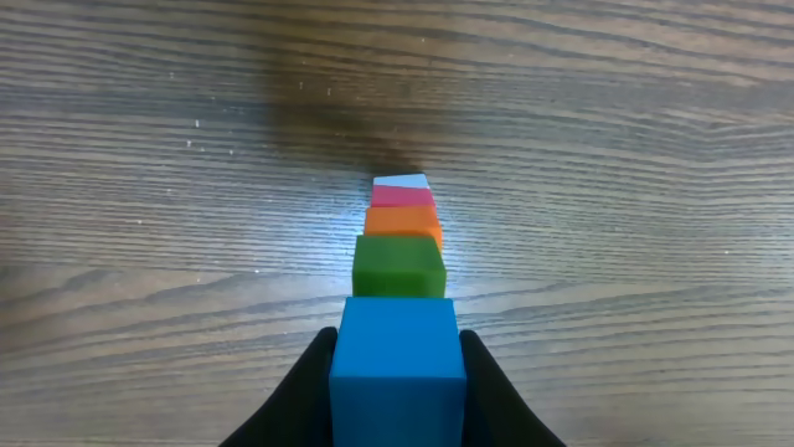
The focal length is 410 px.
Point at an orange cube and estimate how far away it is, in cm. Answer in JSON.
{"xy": [398, 221], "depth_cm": 14.2}
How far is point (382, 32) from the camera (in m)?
0.185
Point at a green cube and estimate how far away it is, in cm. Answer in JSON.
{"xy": [398, 262], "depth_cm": 11.4}
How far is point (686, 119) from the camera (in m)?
0.202
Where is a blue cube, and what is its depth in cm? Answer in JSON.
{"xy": [398, 373], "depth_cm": 7.6}
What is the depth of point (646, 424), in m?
0.267
